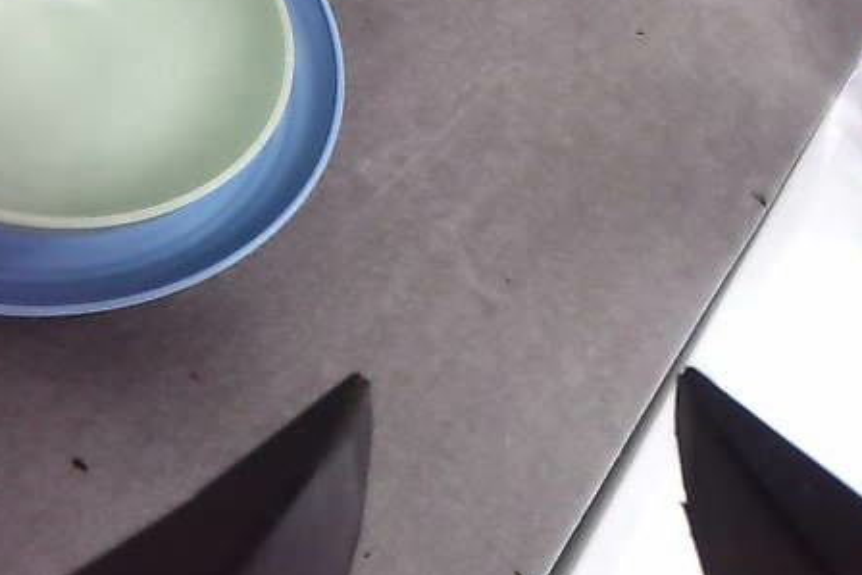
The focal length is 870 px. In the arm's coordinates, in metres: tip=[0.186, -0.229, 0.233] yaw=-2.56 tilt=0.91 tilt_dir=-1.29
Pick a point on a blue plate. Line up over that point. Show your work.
Blue plate: at (291, 158)
Spot straight below the gripper: (308, 553)
Gap right in the picture ~ -0.027 m
Gap up in the picture ~ 0.125 m
Picture right, in the arm's axes = (cos(yaw), sin(yaw)) = (cos(-2.56), sin(-2.56)) = (-0.836, -0.549)
Picture up, in the arm's axes = (-sin(yaw), cos(yaw)) = (0.549, -0.836)
Move = gap right * picture right + gap up * picture up = -0.027 * (-0.836, -0.549) + 0.125 * (0.549, -0.836) = (0.091, -0.090) m
New position = tip + move = (0.186, -0.229) + (0.091, -0.090) = (0.277, -0.319) m
Length of the move = sqrt(0.091**2 + (-0.090)**2) = 0.128 m
Lined up before moving (within 0.02 m)? 0.128 >= 0.02, so no
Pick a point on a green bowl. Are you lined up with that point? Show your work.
Green bowl: at (70, 25)
Spot straight below the gripper: (308, 553)
Gap right in the picture ~ -0.107 m
Gap up in the picture ~ 0.164 m
Picture right, in the arm's axes = (cos(yaw), sin(yaw)) = (cos(-2.56), sin(-2.56)) = (-0.836, -0.549)
Picture up, in the arm's axes = (-sin(yaw), cos(yaw)) = (0.549, -0.836)
Move = gap right * picture right + gap up * picture up = -0.107 * (-0.836, -0.549) + 0.164 * (0.549, -0.836) = (0.179, -0.078) m
New position = tip + move = (0.186, -0.229) + (0.179, -0.078) = (0.365, -0.307) m
Length of the move = sqrt(0.179**2 + (-0.078)**2) = 0.195 m
Lined up (within 0.02 m)? 0.195 >= 0.02, so no
